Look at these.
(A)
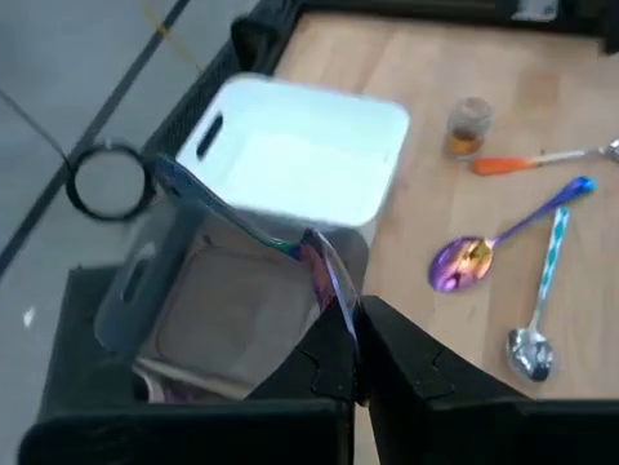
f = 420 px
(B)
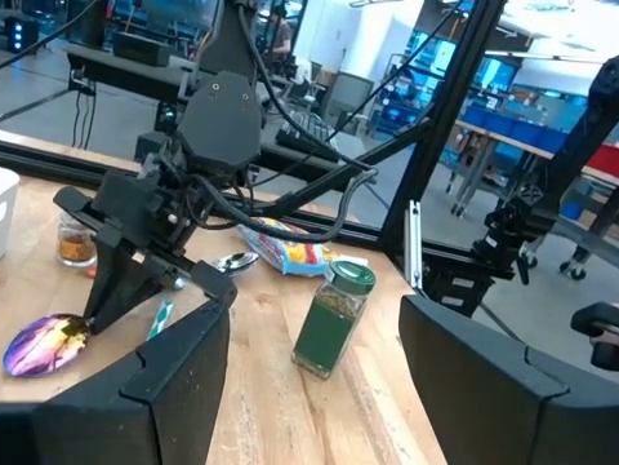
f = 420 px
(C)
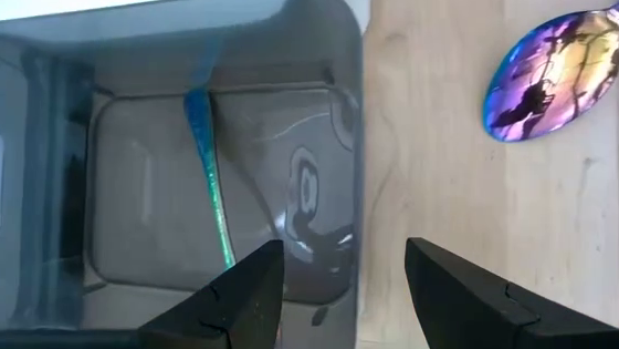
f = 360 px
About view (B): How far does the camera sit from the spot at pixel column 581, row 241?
around 372.8 centimetres
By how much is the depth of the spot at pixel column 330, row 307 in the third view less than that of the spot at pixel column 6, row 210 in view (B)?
17.9 centimetres
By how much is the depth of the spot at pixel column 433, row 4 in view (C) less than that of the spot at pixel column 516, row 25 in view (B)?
441.4 centimetres
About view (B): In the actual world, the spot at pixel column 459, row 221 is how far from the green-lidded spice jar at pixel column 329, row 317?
around 410.6 centimetres
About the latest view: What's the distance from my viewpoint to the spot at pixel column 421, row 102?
around 18.7 centimetres
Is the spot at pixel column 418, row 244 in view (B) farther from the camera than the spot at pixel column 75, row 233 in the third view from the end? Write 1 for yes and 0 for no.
0
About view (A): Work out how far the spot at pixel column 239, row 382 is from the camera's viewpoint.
around 36.7 centimetres
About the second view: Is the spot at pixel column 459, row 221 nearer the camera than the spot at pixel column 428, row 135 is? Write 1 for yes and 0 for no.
0
